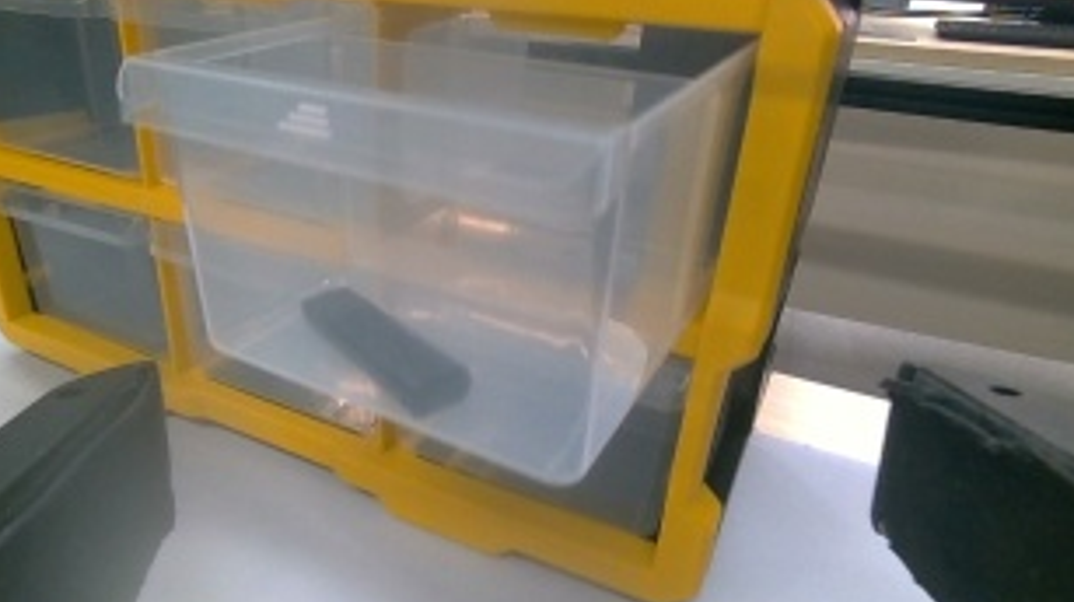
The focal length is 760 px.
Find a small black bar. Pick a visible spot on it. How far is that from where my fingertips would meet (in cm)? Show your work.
Where the fingertips would meet: at (513, 383), depth ~ 11.2 cm
Small black bar: at (386, 348), depth ~ 18.7 cm
Forward = object depth - fingertip depth = 18.7 - 11.2 = 7.5 cm
Right of the fingertips ~ -2.5 cm
Down from the fingertips ~ -0.4 cm
Straight-line distance = sqrt(forward**2 + right**2 + down**2) = sqrt(7.5**2 + (-2.5)**2 + (-0.4)**2) = 7.9 cm
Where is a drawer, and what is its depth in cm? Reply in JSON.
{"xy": [414, 250], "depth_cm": 17.5}
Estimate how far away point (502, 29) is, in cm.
22.8
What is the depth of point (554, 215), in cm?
14.2
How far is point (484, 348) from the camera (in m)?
0.174
